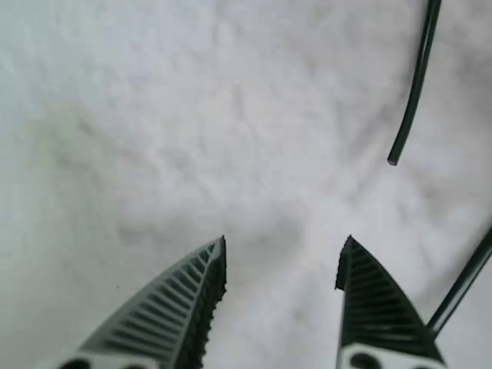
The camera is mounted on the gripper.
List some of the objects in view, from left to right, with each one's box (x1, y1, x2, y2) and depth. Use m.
1. black cable: [387, 0, 441, 165], 0.130 m
2. black cable: [427, 228, 492, 337], 0.135 m

